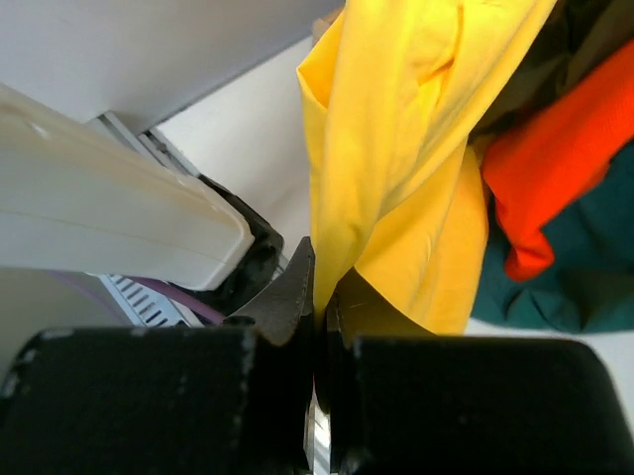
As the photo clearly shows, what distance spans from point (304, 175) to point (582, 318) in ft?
1.095

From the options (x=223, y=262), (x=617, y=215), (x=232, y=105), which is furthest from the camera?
(x=232, y=105)

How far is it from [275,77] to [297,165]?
165 mm

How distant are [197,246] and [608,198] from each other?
416 millimetres

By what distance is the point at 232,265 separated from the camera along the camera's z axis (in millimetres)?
222

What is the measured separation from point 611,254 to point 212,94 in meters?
0.523

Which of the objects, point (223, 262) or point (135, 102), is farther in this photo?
point (135, 102)

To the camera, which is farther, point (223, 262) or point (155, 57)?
point (155, 57)

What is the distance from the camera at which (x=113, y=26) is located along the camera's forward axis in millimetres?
420

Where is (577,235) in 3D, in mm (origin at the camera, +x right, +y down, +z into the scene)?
(263, 11, 387)

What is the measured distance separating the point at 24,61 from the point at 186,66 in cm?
19.0

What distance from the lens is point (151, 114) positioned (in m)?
0.532

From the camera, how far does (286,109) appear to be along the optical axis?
1.715 feet

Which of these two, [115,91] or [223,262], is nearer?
[223,262]

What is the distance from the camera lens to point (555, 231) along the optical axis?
0.397m

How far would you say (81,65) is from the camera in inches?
16.71

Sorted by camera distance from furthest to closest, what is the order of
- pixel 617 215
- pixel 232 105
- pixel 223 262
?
1. pixel 232 105
2. pixel 617 215
3. pixel 223 262

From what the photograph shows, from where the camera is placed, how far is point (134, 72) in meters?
0.474

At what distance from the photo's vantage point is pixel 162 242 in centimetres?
16.7

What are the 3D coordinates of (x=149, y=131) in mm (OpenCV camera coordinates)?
(-243, -128, 508)

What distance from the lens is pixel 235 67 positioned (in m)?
0.565

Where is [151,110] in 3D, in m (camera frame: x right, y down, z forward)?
(-0.249, -0.163, 0.527)
